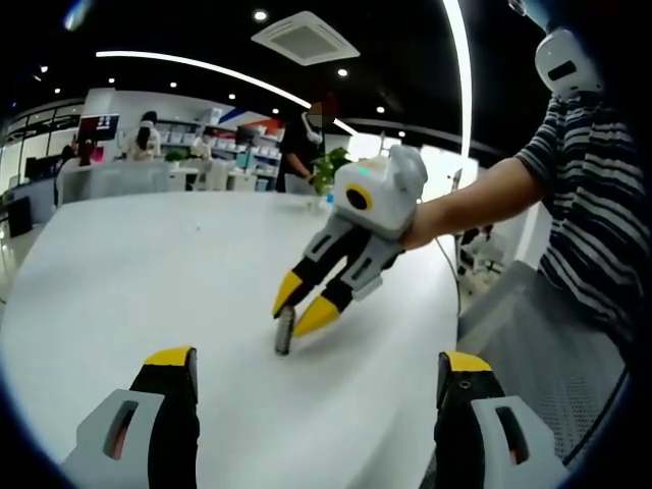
camera range to the white table seen at column 154, row 265:
287 millimeters
depth reading for the pin seen at column 283, row 332:
201 millimeters
farther from viewpoint the spot at pixel column 314, row 143 vs the spot at pixel column 306, row 345:
the spot at pixel column 314, row 143
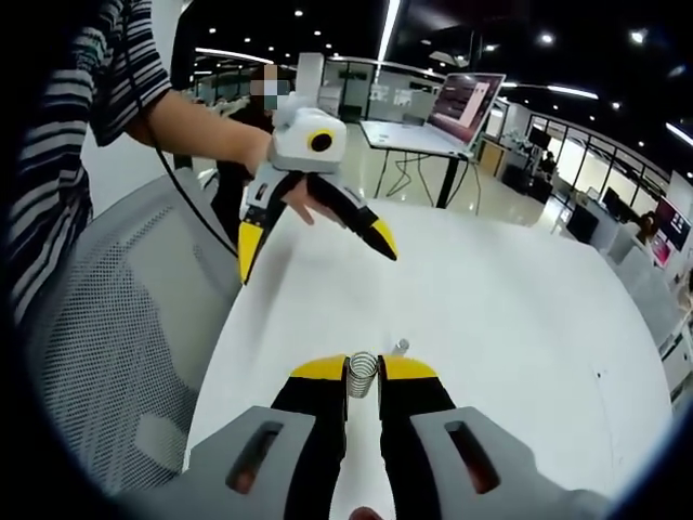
camera range to the spot at pixel column 486, row 212:
2643 millimeters
depth reading for the spot at pixel column 370, row 271:
344 millimeters
farther from viewpoint the spot at pixel column 426, row 90 vs the spot at pixel column 528, row 309:
the spot at pixel column 426, row 90
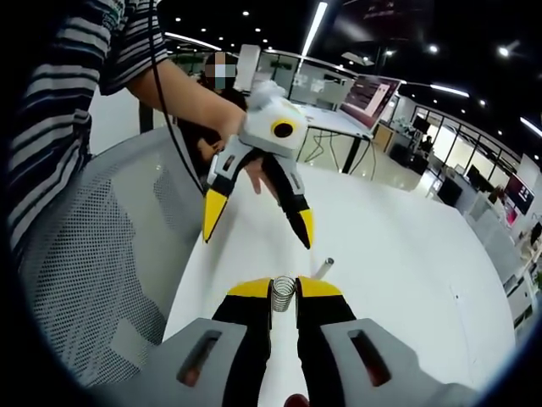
camera range to the pin seen at column 322, row 268:
225 millimeters
depth reading for the spring seen at column 284, row 287:
116 millimeters
farther from viewpoint the spot at pixel column 416, row 170 vs the spot at pixel column 294, row 175:
the spot at pixel column 416, row 170
